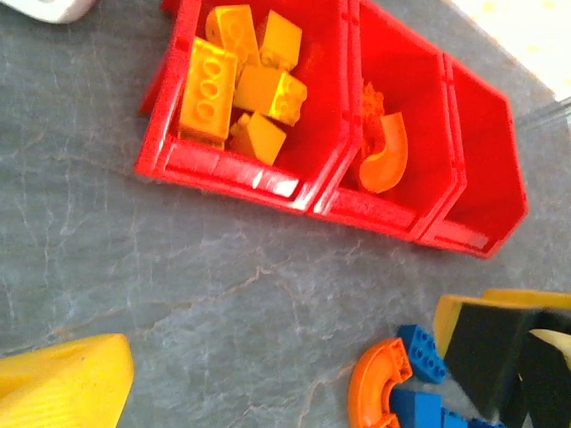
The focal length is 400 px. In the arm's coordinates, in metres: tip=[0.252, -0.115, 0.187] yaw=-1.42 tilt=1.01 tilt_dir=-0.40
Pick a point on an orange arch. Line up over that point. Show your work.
Orange arch: pixel (383, 155)
Going straight down, the gripper lands at: (127, 352)
Offset right in the picture ≈ 0.176 m
Offset up in the picture ≈ 0.160 m
Picture right, in the arm's axes = (cos(yaw), sin(yaw)) = (cos(-1.42), sin(-1.42)) = (0.150, -0.989)
Picture up, in the arm's axes = (-sin(yaw), cos(yaw)) = (0.989, 0.150)
Move = offset right · picture right + offset up · picture up = 0.176 · (0.150, -0.989) + 0.160 · (0.989, 0.150) = (0.185, -0.150) m
New position = tip + move = (0.252, -0.115) + (0.185, -0.150) = (0.437, -0.265) m
Distance to move = √(0.185² + (-0.150)²) = 0.238 m
Lined up already (within 0.02 m)? 0.238 ≥ 0.02, so no
